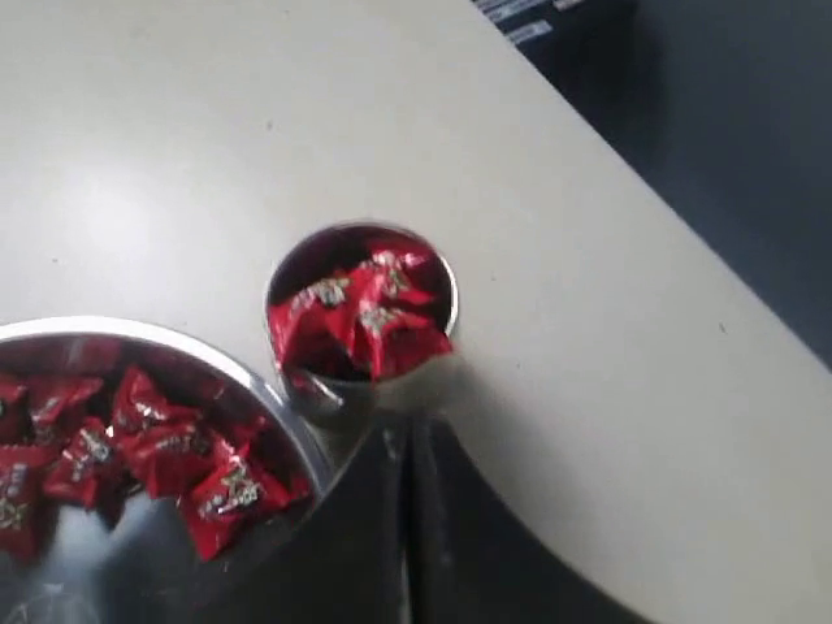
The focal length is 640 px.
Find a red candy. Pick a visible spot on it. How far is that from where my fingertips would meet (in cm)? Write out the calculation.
Where the fingertips would meet: pixel (411, 454), depth ≈ 12.0 cm
Red candy: pixel (85, 477), depth ≈ 24.6 cm
Forward = object depth − fingertip depth = 24.6 − 12.0 = 12.6 cm
Right of the fingertips ≈ -12.4 cm
Down from the fingertips ≈ 4.1 cm
Total distance = √(forward² + right² + down²) = √(12.6² + (-12.4)² + 4.1²) = 18.1 cm
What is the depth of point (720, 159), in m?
0.703
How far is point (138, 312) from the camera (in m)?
0.301
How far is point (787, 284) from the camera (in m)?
0.692
